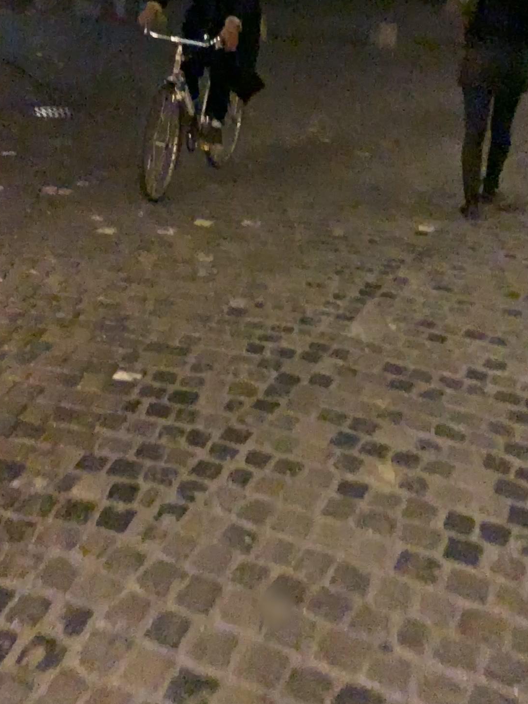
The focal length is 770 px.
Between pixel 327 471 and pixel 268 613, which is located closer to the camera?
pixel 268 613

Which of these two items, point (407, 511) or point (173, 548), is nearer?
point (173, 548)

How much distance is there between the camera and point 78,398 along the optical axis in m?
2.47

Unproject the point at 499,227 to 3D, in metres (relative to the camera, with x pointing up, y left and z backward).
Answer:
(0.73, -1.36, -4.43)

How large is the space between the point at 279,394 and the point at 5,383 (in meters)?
0.89

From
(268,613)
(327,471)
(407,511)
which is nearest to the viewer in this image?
(268,613)

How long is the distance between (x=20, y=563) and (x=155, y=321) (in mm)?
1377

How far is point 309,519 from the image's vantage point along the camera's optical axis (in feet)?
6.49

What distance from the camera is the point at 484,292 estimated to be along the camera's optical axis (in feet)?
11.4

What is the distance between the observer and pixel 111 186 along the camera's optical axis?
4.90m

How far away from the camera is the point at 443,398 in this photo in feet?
8.48

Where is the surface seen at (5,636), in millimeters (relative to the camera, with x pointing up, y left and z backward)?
(-577, 525, -1609)

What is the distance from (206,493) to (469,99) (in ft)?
10.3

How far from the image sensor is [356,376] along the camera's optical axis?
8.83 feet

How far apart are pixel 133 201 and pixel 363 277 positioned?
1708mm

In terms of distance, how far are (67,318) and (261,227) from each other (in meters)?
1.54

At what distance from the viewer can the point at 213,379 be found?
262 centimetres

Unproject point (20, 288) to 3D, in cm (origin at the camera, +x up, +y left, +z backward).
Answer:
(27, 103, -331)

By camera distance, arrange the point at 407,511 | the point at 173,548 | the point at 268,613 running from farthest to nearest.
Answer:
the point at 407,511 > the point at 173,548 > the point at 268,613

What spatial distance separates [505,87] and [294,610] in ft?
11.7

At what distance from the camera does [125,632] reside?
1624 millimetres

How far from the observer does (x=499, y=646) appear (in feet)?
5.28
